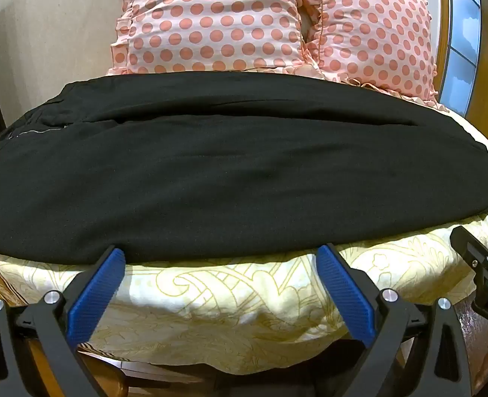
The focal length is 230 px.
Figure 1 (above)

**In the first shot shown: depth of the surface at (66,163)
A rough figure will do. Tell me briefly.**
It's about 15 centimeters away.

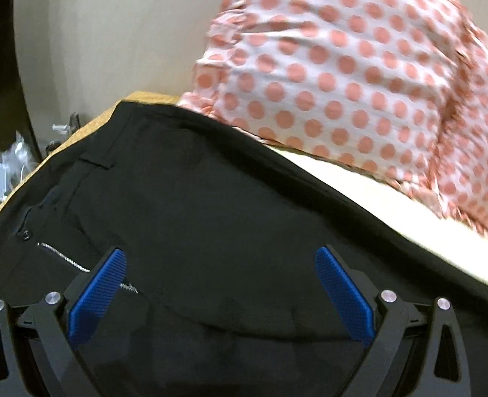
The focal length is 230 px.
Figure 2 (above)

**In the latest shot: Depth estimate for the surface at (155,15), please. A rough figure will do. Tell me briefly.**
33 centimeters or so.

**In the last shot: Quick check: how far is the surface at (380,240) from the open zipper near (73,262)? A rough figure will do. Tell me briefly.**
Approximately 29 centimeters.

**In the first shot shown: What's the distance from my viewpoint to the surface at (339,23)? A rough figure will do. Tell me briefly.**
Approximately 40 centimeters.

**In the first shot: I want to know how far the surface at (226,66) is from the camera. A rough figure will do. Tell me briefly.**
I'd estimate 43 centimeters.

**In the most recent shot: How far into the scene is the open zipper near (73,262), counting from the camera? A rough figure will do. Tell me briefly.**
It's about 15 centimeters away.

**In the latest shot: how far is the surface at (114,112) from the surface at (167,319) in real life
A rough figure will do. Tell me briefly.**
~30 centimeters

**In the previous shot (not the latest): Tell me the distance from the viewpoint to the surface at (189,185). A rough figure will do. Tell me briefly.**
Looks like 14 centimeters.

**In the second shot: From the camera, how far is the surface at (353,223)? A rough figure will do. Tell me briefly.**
Around 22 centimeters.

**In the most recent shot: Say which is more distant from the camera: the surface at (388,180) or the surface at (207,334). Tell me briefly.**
The surface at (388,180) is further.

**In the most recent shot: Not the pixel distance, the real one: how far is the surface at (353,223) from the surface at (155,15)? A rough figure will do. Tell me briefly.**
Looks like 50 centimeters.

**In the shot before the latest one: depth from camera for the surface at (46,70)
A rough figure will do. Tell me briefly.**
Approximately 45 centimeters.

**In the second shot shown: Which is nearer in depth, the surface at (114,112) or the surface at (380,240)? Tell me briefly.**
It looks like the surface at (380,240) is nearer.

